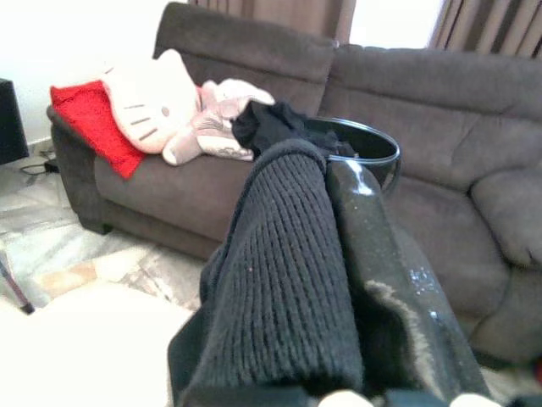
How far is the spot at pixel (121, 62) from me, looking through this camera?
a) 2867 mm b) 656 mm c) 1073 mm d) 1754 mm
c)

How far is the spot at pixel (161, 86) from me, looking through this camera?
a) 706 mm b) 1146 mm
b)

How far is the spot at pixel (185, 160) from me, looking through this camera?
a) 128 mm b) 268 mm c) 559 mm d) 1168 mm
d)

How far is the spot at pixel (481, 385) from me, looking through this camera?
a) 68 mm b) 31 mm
a)

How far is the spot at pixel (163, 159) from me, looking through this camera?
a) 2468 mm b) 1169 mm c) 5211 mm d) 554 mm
b)

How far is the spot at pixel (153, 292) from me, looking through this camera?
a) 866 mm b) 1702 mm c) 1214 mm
c)

